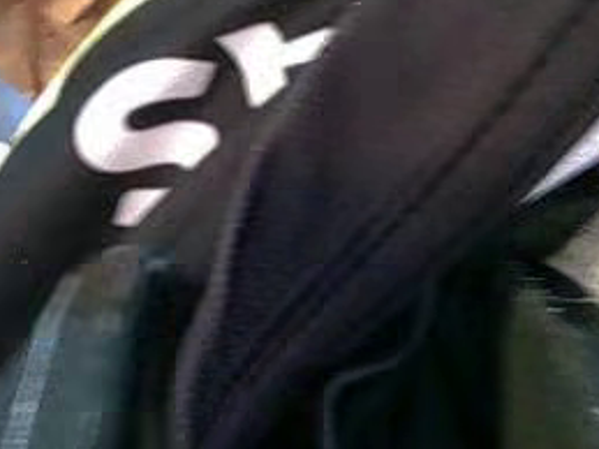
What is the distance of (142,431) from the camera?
3.07 inches

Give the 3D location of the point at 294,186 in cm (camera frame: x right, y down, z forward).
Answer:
(-0.1, -0.3, 8.5)

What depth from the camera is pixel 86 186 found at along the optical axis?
0.513 ft

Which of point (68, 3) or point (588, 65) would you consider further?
point (68, 3)

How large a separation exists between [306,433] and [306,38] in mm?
75

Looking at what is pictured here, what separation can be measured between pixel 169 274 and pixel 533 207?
0.037m

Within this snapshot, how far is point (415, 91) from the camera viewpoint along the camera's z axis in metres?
0.087

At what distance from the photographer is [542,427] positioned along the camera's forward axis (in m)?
0.084

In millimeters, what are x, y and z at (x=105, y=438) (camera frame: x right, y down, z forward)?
(-15, 17, 74)

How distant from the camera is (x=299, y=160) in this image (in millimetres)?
86

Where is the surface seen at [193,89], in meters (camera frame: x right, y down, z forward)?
(-0.019, -0.024, 0.165)

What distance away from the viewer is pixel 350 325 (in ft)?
0.275

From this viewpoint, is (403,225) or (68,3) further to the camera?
(68,3)

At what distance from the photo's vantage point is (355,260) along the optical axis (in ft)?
0.274

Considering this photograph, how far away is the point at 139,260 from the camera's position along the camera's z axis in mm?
96

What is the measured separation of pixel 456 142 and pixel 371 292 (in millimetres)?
15

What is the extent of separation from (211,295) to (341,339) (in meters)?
0.012

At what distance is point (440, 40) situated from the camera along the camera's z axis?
8.8cm

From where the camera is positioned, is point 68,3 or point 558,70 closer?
point 558,70
